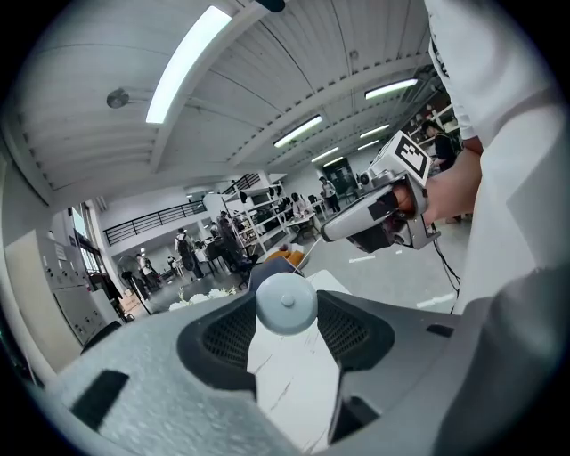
Query: please estimate depth for the spot at pixel [331, 122]
Use metres. Return JSON.
Result: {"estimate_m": 3.27}
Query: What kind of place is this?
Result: A large indoor workshop or lab
Query: What distance separates the point seen at [286, 303] from the camera (metres)? Return JSON.
Result: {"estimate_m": 0.09}
Query: Let me check the distance from the spot at pixel [331, 122] to the spot at pixel [295, 341]. Use metres. Return JSON.
Result: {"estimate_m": 4.72}
Query: Where along the depth axis is the spot at pixel [251, 223], counting from the camera (metres)? Return JSON.
Result: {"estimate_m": 2.82}
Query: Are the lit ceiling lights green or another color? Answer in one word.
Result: White
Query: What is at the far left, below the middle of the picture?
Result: It is a set of pale grey lockers or cabinets.
